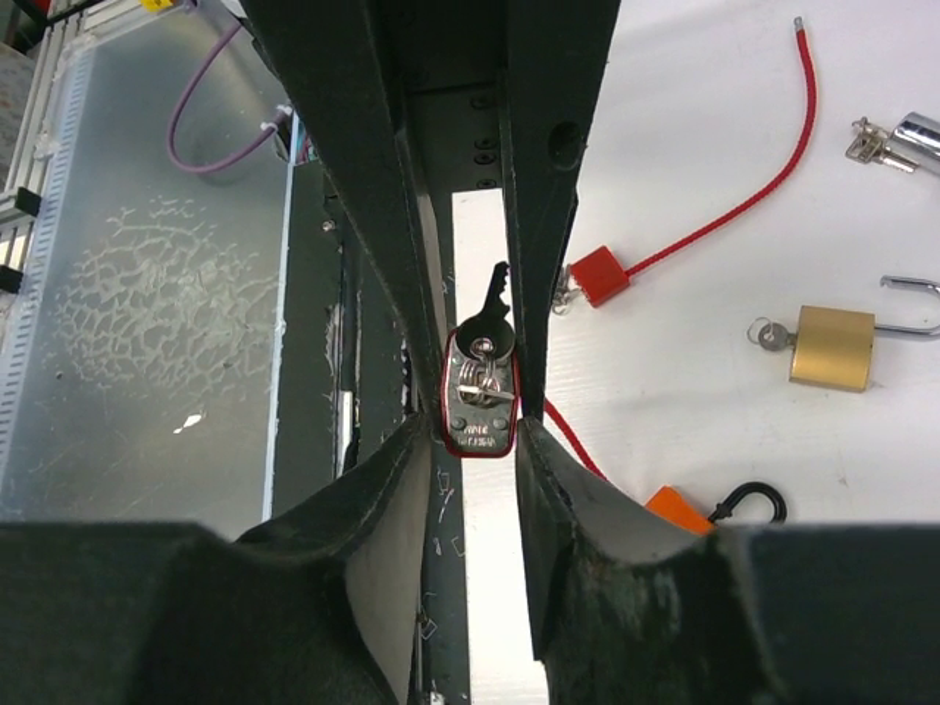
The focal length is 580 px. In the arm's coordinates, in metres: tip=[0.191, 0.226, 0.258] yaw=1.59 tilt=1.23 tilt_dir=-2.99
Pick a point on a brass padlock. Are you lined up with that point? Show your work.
Brass padlock: pixel (833, 338)
Where the gripper would land if lowered vertically: (472, 430)
Error right in the picture ≈ 0.141 m
Error up in the picture ≈ 0.091 m
Picture right, in the arm's axes = (cos(yaw), sin(yaw)) = (cos(1.59), sin(1.59)) = (-0.019, 1.000)
Picture up, in the arm's axes = (-sin(yaw), cos(yaw)) = (-1.000, -0.019)
Move = error right · picture right + error up · picture up = 0.141 · (-0.019, 1.000) + 0.091 · (-1.000, -0.019) = (-0.094, 0.139) m
New position = tip + move = (0.191, 0.226) + (-0.094, 0.139) = (0.097, 0.365) m
Length of the move = √((-0.094)² + 0.139²) = 0.168 m
Lined up (within 0.02 m)? 0.168 ≥ 0.02, so no
